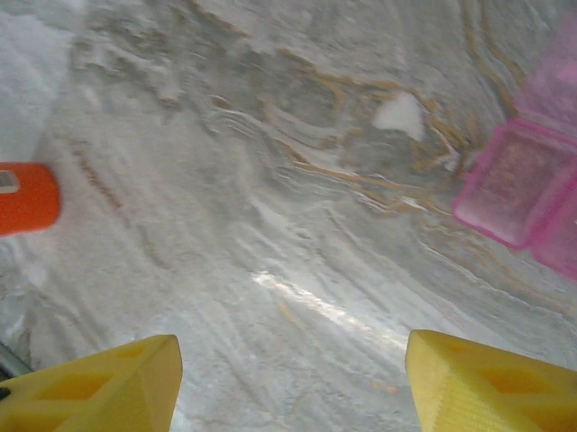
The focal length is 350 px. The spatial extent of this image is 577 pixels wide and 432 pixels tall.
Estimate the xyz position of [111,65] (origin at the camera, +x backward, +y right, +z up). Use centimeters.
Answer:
(-22.0, -11.3, 9.6)

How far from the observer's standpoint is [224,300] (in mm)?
205

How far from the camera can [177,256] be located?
0.712 feet

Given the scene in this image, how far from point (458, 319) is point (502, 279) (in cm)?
2.5

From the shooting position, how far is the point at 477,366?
7.0cm

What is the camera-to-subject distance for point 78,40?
0.231 m

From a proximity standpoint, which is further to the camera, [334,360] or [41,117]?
[41,117]

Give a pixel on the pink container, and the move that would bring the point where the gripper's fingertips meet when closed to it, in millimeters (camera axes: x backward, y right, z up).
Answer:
[516, 184], offset (-41, 86, 48)

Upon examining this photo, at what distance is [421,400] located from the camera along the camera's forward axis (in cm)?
8.5

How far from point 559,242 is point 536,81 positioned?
0.060 m

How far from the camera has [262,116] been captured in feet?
0.585

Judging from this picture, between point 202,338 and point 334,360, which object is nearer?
point 334,360

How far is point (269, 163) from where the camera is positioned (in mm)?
180

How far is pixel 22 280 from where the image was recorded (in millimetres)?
300

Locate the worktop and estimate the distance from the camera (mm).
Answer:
[270,180], 181 mm

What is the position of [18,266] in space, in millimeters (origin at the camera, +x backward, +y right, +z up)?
(-300, -234, -44)

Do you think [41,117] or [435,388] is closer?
[435,388]

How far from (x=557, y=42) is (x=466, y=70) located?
0.029 metres

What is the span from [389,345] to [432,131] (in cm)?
9.9
